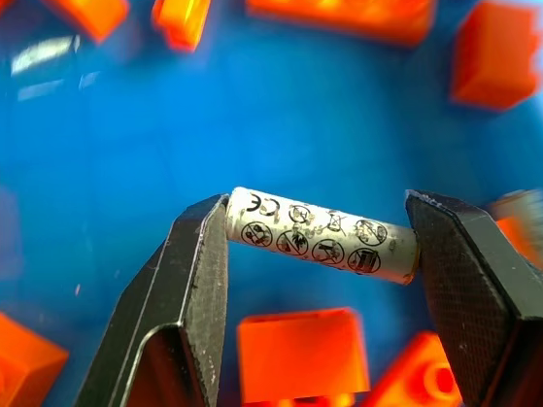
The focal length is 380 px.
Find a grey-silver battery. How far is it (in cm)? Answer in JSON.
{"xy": [331, 237], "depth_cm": 9.5}
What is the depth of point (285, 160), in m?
0.12
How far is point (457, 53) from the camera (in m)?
0.13
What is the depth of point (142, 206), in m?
0.12
